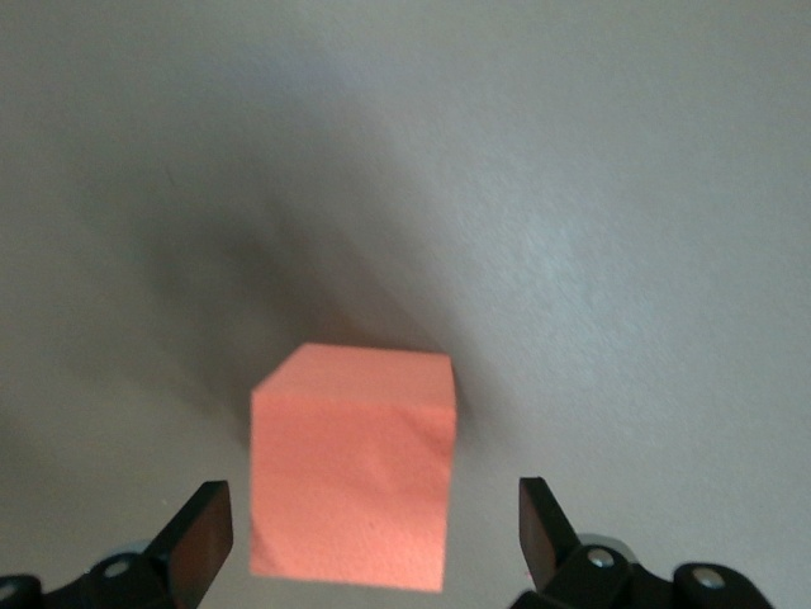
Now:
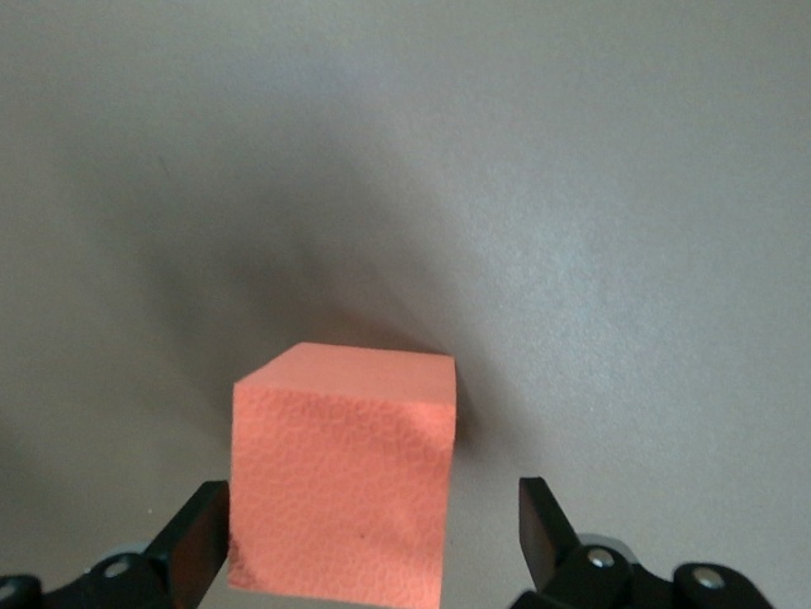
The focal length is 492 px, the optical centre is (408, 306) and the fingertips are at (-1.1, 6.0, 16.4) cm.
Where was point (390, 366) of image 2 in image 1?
[391, 366]
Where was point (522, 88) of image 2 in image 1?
[514, 101]
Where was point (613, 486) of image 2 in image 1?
[596, 471]
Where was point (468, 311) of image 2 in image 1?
[462, 313]
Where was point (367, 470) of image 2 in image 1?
[376, 468]
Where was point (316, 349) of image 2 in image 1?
[321, 351]
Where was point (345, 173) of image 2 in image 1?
[344, 182]
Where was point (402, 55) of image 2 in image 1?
[399, 68]
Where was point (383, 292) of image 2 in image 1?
[381, 295]
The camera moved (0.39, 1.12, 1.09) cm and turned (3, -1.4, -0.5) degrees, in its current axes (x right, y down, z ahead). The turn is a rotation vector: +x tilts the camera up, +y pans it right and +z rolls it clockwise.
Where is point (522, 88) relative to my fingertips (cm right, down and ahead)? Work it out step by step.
In image 1: (514, 101)
Lens distortion: small
Without the rotation = (514, 101) rotated by (-3, 1.4, 0.5) degrees = (526, 131)
Shift in y = 131 − 88 = 43 px
Pixels from centre = 131 − 306 = -175 px
Depth = (focal length × move down − pixels from centre × move ahead) / shift = (492 × 1.12 − (-175) × 1.09) / 43 = (551.04 − (-190.75)) / 43 = 741.79 / 43 = 17.3 cm
Right of the camera = (x − centre x) × depth / focal length = (522 − 408) × 17.3 / 492 = 4.0 cm
Down from the camera = (y − centre y) × depth / focal length = (88 − 306) × 17.3 / 492 = -7.7 cm
From the fingertips = (right, down, depth) − fingertips = (4.0, -7.7, 17.3) − (-1.1, 6.0, 16.4) = (5.1, -13.7, 0.9) cm
Is that point where the fingertips would close? no
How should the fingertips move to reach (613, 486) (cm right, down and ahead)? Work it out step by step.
In image 1: (596, 471)
Lens distortion: small
Without the rotation = (596, 471) rotated by (-3, 1.4, 0.5) degrees = (612, 504)
Shift in y = 504 − 486 = 18 px
Pixels from centre = 504 − 306 = 198 px
Depth = (focal length × move down − pixels from centre × move ahead) / shift = (492 × 1.12 − 198 × 1.09) / 18 = (551.04 − 215.82) / 18 = 335.22 / 18 = 18.6 cm
Right of the camera = (x − centre x) × depth / focal length = (613 − 408) × 18.6 / 492 = 7.8 cm
Down from the camera = (y − centre y) × depth / focal length = (486 − 306) × 18.6 / 492 = 6.8 cm
From the fingertips = (right, down, depth) − fingertips = (7.8, 6.8, 18.6) − (-1.1, 6.0, 16.4) = (8.9, 0.8, 2.2) cm
Is that point where the fingertips would close? no
